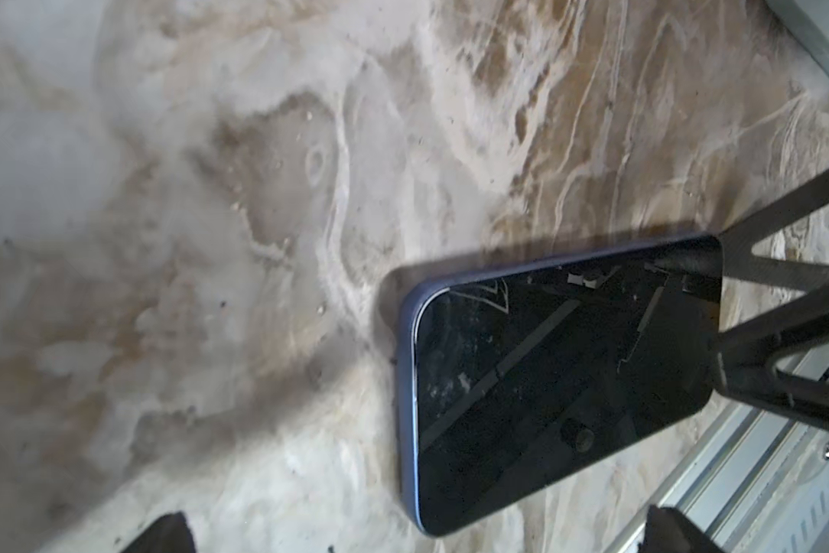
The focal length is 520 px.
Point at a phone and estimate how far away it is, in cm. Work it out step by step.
Pixel: (551, 356)
Endpoints: (541, 259), (579, 469)
Size in the image = √((579 - 541)² + (469 - 259)²) = 213 px
True size ≈ 7.2 cm
Distance = focal length · true size / size in the image = 520 · 7.2 / 213 = 17.6 cm
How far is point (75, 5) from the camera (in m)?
0.099
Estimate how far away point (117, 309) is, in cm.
10.9
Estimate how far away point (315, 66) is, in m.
0.124
